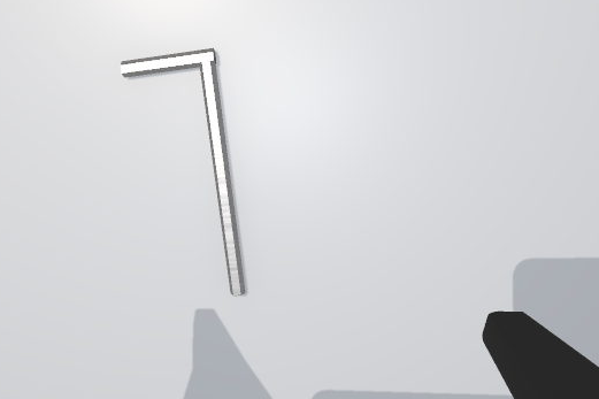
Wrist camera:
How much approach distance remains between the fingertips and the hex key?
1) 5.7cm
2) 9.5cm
2
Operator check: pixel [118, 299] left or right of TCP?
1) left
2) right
1
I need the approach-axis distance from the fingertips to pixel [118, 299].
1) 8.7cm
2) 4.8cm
1
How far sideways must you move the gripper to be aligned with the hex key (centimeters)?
Left by 0.5cm.
